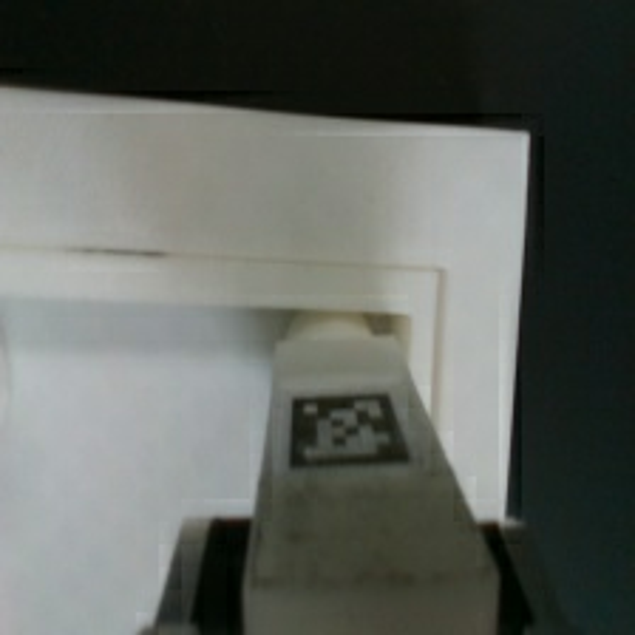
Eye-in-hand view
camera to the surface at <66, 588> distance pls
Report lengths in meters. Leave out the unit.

0.148

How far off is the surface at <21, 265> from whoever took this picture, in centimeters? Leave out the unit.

10.9

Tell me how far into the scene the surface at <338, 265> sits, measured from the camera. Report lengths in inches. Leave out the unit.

4.5

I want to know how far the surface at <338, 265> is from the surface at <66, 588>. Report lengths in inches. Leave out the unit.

4.4

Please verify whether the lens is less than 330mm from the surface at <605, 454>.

Yes.

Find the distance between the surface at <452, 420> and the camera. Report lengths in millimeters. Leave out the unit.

122

